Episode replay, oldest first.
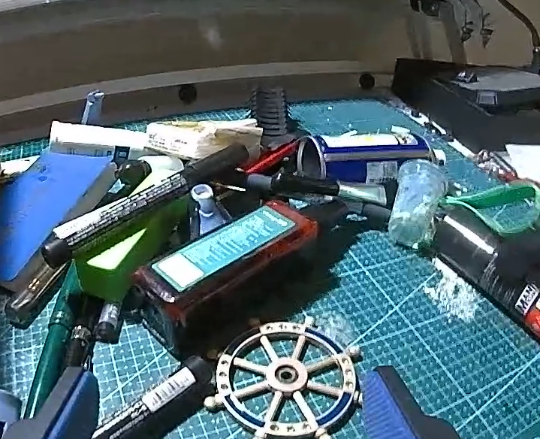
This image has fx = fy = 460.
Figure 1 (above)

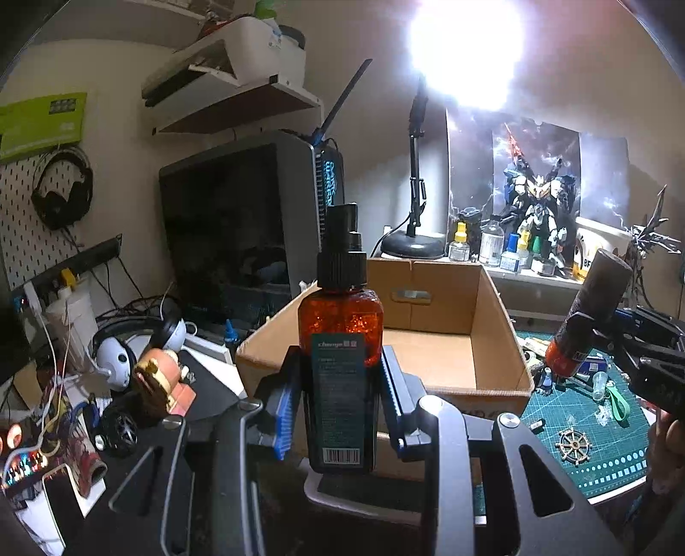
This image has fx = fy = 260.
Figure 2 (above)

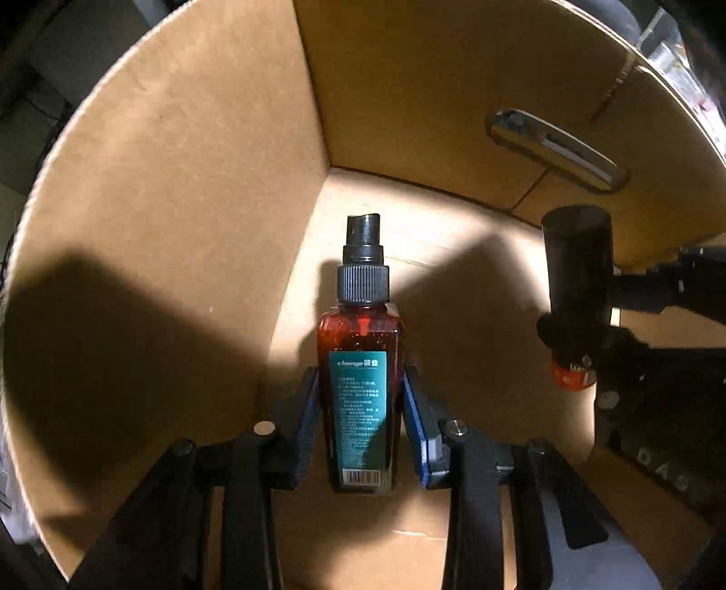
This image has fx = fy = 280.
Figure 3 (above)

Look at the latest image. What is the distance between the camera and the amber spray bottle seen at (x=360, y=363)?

0.10 metres.

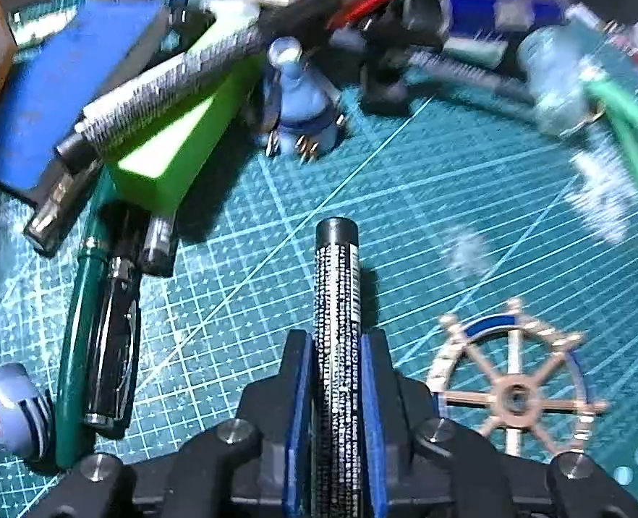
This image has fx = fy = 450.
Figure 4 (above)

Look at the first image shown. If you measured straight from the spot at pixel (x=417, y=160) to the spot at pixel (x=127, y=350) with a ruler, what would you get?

0.23 metres.

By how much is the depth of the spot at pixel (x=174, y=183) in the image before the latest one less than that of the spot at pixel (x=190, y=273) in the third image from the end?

0.60 metres.

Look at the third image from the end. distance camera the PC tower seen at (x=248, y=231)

0.54 metres.

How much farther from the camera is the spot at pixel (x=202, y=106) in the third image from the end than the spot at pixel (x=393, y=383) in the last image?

0.35 metres.

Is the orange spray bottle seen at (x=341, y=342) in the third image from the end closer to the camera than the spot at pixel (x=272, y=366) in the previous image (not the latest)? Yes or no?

Yes.

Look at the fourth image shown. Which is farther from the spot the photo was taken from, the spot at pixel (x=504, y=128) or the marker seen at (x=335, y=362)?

The spot at pixel (x=504, y=128).

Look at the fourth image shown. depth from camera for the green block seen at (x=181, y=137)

0.14 metres.

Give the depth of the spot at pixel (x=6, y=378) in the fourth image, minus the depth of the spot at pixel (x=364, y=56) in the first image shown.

-0.45 metres.

